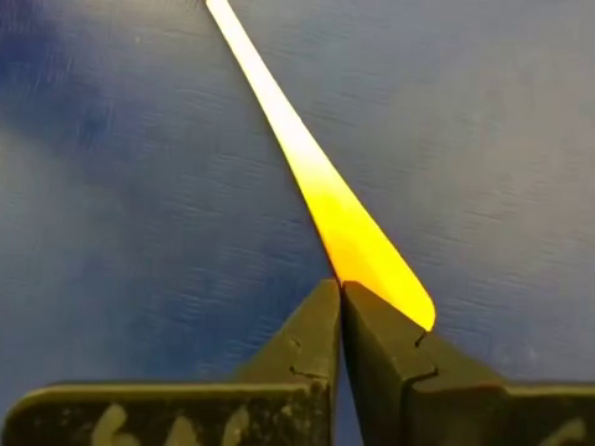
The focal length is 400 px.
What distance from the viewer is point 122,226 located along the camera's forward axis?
13.2 centimetres

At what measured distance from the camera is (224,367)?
12.6 centimetres

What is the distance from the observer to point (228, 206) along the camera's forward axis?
132mm

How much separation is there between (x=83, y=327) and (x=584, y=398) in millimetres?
135

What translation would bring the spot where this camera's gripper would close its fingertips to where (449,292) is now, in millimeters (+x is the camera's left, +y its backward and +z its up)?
(-36, -16, -2)

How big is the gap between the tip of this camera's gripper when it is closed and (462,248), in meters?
0.05

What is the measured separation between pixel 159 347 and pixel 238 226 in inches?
1.81

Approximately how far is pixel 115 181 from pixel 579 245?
0.15 m

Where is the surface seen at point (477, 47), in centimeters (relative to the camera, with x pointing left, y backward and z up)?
(-6.1, -13.4, 5.9)

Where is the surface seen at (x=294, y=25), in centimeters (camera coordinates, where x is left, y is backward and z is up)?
(0.1, -13.5, 6.6)

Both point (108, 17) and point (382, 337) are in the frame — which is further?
point (108, 17)

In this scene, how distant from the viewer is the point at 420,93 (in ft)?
0.43

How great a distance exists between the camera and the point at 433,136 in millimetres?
131

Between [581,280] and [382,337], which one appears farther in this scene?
[581,280]

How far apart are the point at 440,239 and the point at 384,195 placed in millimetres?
23

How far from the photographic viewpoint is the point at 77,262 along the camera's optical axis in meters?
0.13

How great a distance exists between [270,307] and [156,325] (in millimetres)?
37

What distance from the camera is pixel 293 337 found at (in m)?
0.07

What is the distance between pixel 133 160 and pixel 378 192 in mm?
82

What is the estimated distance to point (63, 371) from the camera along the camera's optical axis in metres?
0.13

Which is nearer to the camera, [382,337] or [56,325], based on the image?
[382,337]

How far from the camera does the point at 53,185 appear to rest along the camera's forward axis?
134mm

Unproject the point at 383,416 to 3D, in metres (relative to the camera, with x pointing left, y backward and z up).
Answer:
(-0.015, -0.069, -0.034)

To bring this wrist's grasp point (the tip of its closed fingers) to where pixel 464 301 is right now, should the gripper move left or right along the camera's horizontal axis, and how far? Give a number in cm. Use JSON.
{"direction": "right", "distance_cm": 4.1}

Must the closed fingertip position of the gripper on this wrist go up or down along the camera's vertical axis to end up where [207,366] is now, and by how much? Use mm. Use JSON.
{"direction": "down", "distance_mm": 25}
